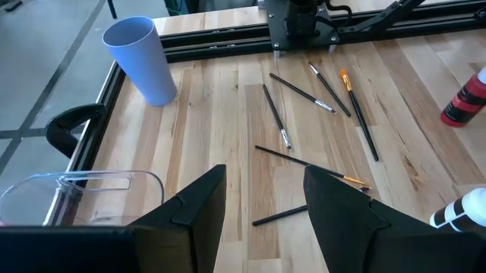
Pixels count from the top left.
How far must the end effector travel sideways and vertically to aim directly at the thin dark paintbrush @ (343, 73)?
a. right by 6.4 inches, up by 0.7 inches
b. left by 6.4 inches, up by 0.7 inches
a
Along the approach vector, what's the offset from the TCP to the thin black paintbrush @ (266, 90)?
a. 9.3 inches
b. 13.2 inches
b
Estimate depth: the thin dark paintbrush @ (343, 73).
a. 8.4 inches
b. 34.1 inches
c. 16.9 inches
c
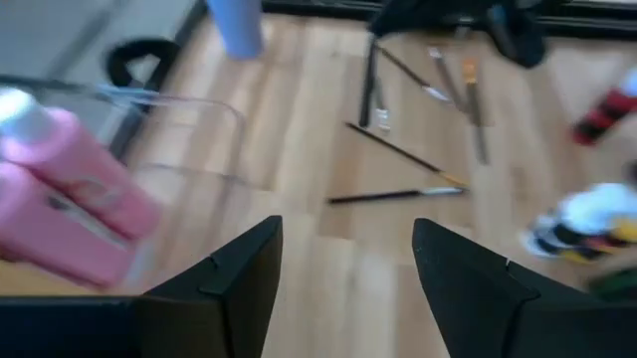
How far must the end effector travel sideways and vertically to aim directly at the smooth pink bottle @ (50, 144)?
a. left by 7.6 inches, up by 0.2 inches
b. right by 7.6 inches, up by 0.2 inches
a
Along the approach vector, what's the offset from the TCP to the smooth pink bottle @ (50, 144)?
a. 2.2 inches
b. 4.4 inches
b
